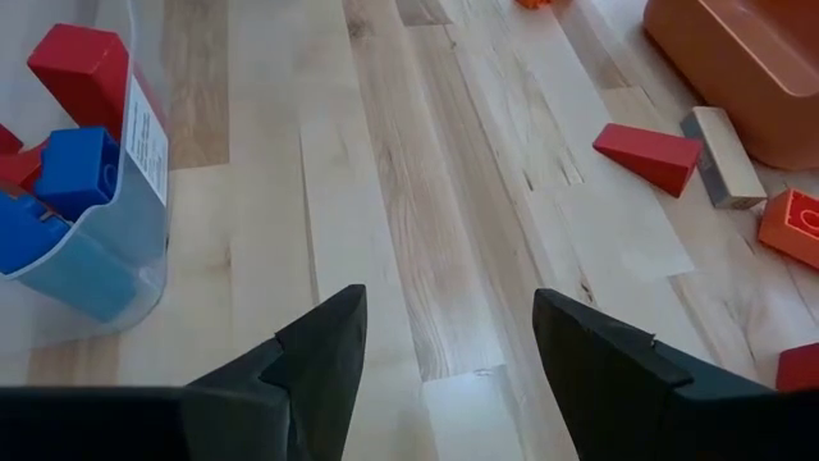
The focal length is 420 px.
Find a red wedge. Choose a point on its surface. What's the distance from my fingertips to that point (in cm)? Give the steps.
Where the fingertips would meet: at (455, 305), depth ≈ 10.9 cm
Red wedge: at (646, 153), depth ≈ 26.8 cm
Ahead = object depth - fingertip depth = 26.8 - 10.9 = 15.9 cm
Right of the fingertips ≈ 13.9 cm
Down from the fingertips ≈ -7.1 cm
Straight-line distance = √(ahead² + right² + down²) = √(15.9² + 13.9² + (-7.1)²) = 22.3 cm
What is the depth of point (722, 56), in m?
0.28
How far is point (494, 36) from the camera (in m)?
0.33
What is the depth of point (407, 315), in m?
0.22
